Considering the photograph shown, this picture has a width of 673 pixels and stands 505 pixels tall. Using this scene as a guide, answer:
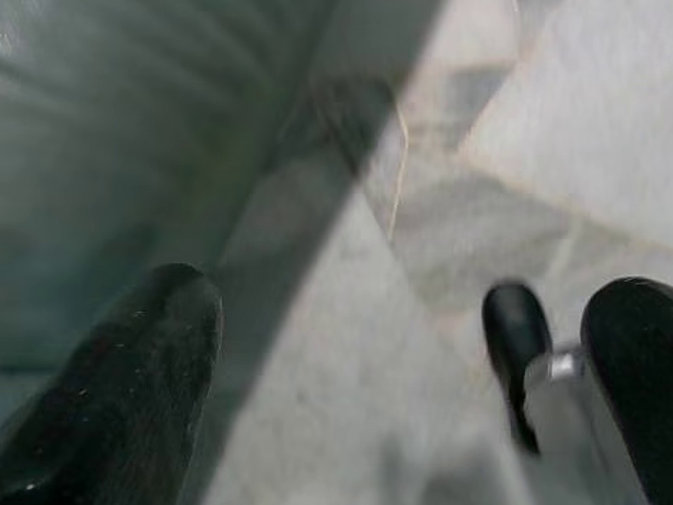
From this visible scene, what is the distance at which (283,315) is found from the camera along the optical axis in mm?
682

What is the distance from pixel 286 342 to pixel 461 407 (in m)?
0.21

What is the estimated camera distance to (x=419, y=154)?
2.167 feet

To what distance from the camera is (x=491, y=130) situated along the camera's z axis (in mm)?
648

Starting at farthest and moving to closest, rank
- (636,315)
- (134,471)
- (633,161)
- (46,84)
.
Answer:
(633,161) > (46,84) > (636,315) > (134,471)

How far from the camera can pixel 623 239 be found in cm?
61.7

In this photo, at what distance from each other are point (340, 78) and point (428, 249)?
0.23 meters

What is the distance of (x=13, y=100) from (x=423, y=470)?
0.56 m

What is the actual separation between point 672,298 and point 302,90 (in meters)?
0.64

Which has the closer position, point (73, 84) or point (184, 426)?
point (184, 426)

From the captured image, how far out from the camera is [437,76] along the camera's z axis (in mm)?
662

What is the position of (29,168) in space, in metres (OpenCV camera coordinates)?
(-0.124, -0.034, 0.241)

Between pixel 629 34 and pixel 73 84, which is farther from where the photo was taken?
pixel 629 34

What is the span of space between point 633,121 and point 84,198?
23.03 inches

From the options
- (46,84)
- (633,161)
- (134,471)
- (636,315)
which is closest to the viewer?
(134,471)

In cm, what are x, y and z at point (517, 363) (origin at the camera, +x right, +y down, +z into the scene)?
(19.6, 12.1, 61.8)

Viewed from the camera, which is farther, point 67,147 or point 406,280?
point 406,280

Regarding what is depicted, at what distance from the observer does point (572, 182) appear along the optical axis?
0.63 m

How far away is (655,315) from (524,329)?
1.840 ft

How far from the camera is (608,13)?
0.64 m

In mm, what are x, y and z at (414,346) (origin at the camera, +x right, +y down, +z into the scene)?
(88, 106, 650)

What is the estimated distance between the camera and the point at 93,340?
0.256 feet

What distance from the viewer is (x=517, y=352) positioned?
0.62 metres
